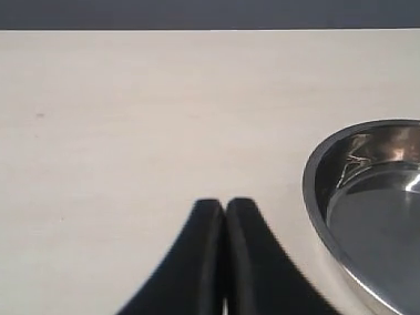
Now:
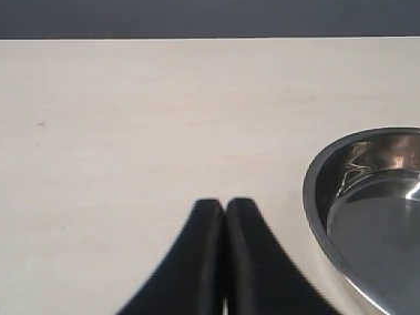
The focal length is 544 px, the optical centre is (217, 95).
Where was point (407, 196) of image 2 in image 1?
[407, 188]
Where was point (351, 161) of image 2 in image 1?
[351, 153]
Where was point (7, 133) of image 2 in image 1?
[6, 125]
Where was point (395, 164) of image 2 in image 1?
[395, 156]
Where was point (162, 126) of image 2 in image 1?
[161, 118]
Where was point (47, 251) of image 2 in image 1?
[46, 242]
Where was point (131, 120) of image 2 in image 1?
[130, 112]
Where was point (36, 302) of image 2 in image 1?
[35, 293]
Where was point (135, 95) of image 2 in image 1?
[135, 87]
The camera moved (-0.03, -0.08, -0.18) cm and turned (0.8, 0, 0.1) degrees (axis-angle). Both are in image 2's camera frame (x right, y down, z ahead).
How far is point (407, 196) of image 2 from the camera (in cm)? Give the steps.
In image 1: (407, 188)
Lens distortion: small
Corrected for the turn = (407, 188) rotated by (-0.8, 0, -0.1) degrees = (408, 196)
Shift in x = 408 - 407 = 1 px, too small to triangulate
Estimated depth ~ 45.0 cm
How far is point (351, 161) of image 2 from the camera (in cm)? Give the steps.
In image 1: (351, 153)
Lens distortion: small
Corrected for the turn = (351, 153) rotated by (-0.8, 0, -0.1) degrees = (351, 160)
Shift in y = 160 - 161 = -1 px, too small to triangulate
Estimated depth ~ 44.9 cm
